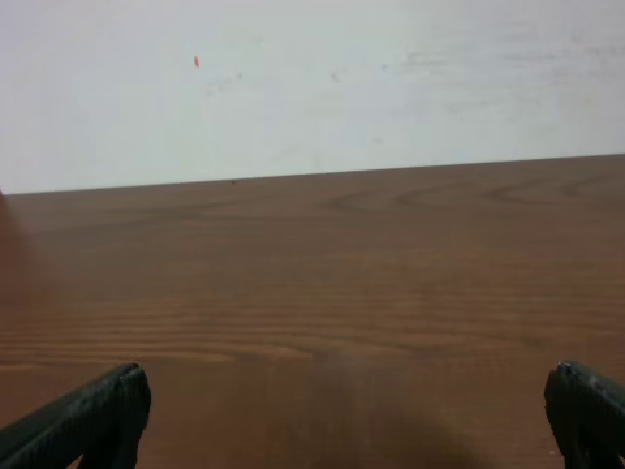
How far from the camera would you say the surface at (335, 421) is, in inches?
10.8 inches.
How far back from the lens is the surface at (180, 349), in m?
0.353 metres.
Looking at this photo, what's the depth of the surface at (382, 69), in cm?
54.8 centimetres.
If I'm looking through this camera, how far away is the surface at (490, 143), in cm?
58.3 centimetres.
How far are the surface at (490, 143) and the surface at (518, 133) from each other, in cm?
4.1 centimetres.
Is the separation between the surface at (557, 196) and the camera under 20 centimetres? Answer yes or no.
No.
